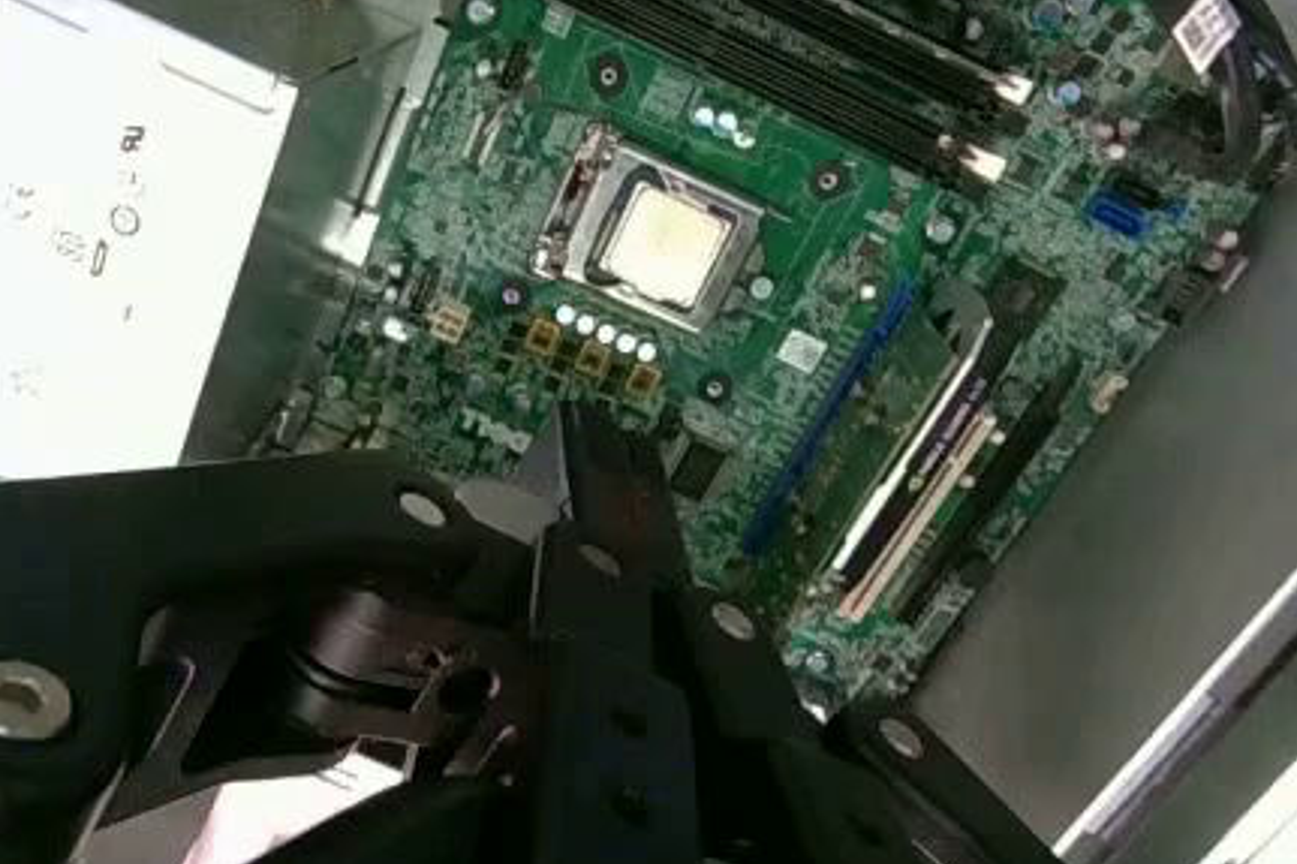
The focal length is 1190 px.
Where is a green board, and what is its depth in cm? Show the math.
Position in the image: (452, 389)
Edge pixels: (434, 87), (1108, 409)
Apparent span = √((1108 - 434)² + (409 - 87)²) = 747 px
Actual span ≈ 24.1 cm
Depth = focal length × actual span / apparent span = 1190 × 24.1 / 747 = 38.4 cm
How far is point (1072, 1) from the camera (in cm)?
33.7
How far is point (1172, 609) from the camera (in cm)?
29.7
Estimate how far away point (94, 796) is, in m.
0.072
